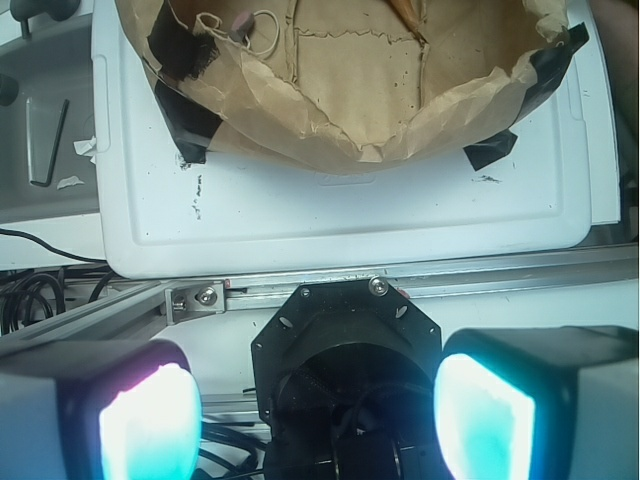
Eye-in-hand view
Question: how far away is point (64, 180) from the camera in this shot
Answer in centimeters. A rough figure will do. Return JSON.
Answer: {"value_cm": 31}

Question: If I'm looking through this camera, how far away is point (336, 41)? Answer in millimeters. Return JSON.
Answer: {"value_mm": 273}

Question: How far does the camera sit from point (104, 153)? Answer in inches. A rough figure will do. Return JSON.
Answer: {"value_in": 11}

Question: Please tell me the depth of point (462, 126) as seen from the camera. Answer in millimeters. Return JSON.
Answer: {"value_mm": 156}

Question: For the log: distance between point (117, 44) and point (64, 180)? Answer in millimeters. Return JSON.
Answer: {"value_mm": 141}

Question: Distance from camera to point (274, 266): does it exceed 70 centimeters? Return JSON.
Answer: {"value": false}

